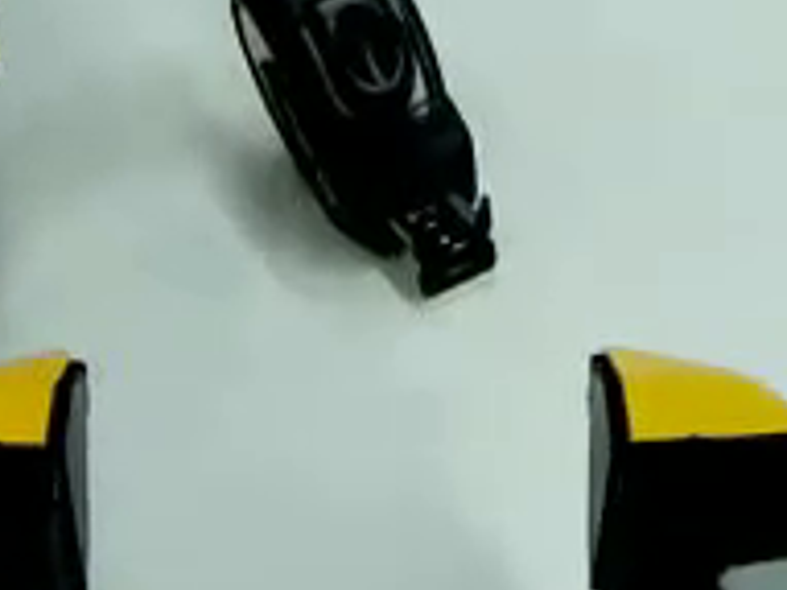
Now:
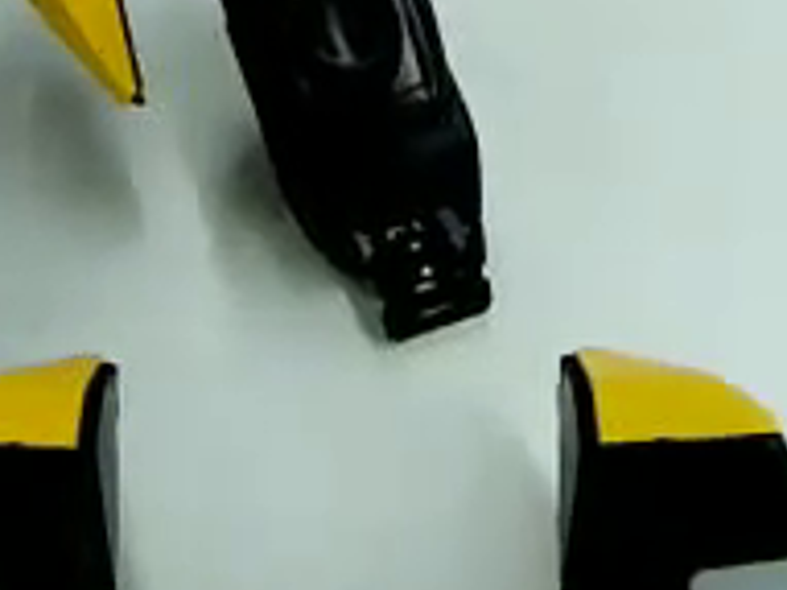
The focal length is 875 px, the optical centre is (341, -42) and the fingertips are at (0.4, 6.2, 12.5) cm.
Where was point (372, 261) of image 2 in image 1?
[406, 238]
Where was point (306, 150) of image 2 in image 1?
[344, 159]
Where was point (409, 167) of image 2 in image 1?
[428, 164]
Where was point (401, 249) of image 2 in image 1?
[422, 228]
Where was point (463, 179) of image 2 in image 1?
[464, 171]
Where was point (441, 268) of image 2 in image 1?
[457, 236]
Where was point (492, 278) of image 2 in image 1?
[494, 241]
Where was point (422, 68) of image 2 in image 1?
[428, 88]
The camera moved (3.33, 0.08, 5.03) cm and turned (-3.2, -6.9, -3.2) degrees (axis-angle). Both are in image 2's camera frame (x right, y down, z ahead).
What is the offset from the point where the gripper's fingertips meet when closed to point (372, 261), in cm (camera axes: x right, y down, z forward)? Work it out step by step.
In image 1: (406, 238)
Lens distortion: small
Without the rotation = (406, 238) rotated by (3.2, 6.9, 3.2) degrees = (497, 195)
Shift in x = 497 - 372 = 125 px
Pixels from centre = 497 - 341 = 156 px
Depth = (focal length * move right - pixels from centre * move ahead) / shift = (875 * 3.33 - 156 * 5.03) / 125 = (2913.75 - 784.68) / 125 = 2129.07 / 125 = 17.0 cm
Right of the camera ~ 0.6 cm
Down from the camera ~ 6.2 cm
From the fingertips = (right, down, depth) - fingertips = (0.6, 6.2, 17.0) - (0.4, 6.2, 12.5) = (0.2, 0.0, 4.5) cm
Is that point where the fingertips would close? no
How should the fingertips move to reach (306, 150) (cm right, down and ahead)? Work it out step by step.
In image 1: (344, 159)
Lens distortion: small
Without the rotation = (344, 159) rotated by (3.2, 6.9, 3.2) degrees = (439, 112)
Shift in x = 439 - 306 = 133 px
Pixels from centre = 439 - 341 = 98 px
Depth = (focal length * move right - pixels from centre * move ahead) / shift = (875 * 3.33 - 98 * 5.03) / 133 = (2913.75 - 492.94) / 133 = 2420.81 / 133 = 18.2 cm
Right of the camera = (x - centre x) * depth / focal length = (306 - 341) * 18.2 / 875 = -0.7 cm
Down from the camera = (y - centre y) * depth / focal length = (150 - (-42)) * 18.2 / 875 = 4.0 cm
From the fingertips = (right, down, depth) - fingertips = (-0.7, 4.0, 18.2) - (0.4, 6.2, 12.5) = (-1.1, -2.2, 5.7) cm
Is that point where the fingertips would close? no
